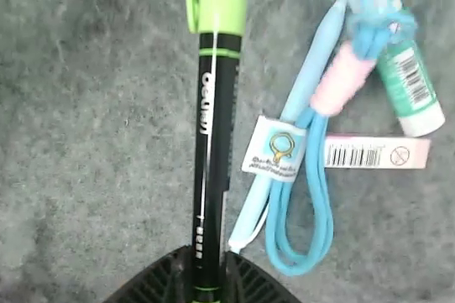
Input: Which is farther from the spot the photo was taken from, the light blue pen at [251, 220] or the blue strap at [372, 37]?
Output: the light blue pen
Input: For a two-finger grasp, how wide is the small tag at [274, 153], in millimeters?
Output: 29 mm
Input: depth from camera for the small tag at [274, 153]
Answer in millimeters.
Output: 204 mm
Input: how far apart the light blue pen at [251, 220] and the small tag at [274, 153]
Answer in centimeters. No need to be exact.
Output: 4 cm
